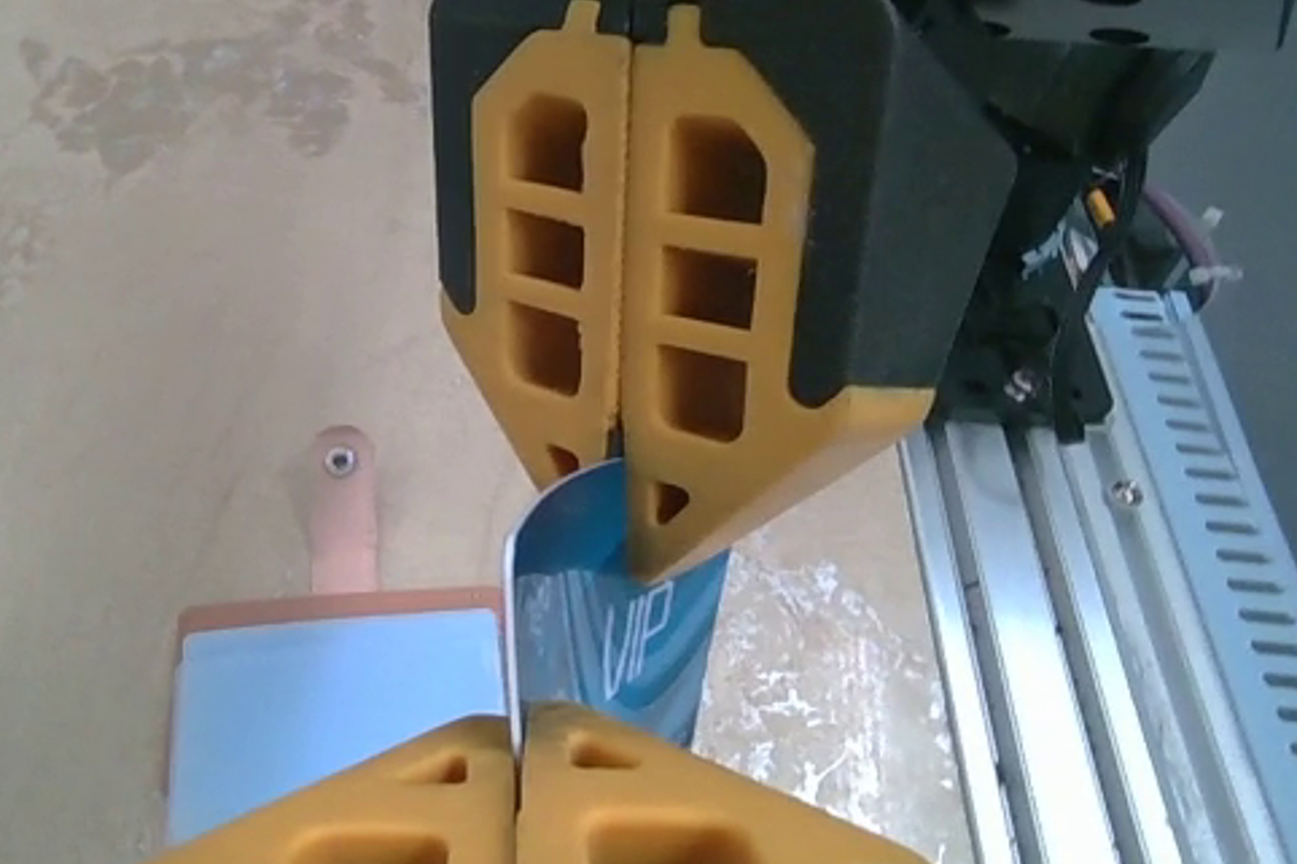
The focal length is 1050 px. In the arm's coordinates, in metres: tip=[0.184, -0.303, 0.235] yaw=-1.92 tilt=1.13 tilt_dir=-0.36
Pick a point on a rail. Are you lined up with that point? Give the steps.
Rail: pixel (1053, 539)
Spot straight below the gripper: below the image
Error right in the image ≈ 0.192 m
Error up in the image ≈ 0.149 m
Image right, in the arm's axes = (cos(yaw), sin(yaw)) = (cos(-1.92), sin(-1.92)) = (-0.342, -0.940)
Image up, in the arm's axes = (-sin(yaw), cos(yaw)) = (0.940, -0.342)
Move = error right · image right + error up · image up = 0.192 · (-0.342, -0.940) + 0.149 · (0.940, -0.342) = (0.074, -0.231) m
Goal = tip + move = (0.184, -0.303) + (0.074, -0.231) = (0.258, -0.534) m
Length of the move = √(0.074² + (-0.231)²) = 0.243 m
Lined up (within 0.02 m)? 0.243 ≥ 0.02, so no
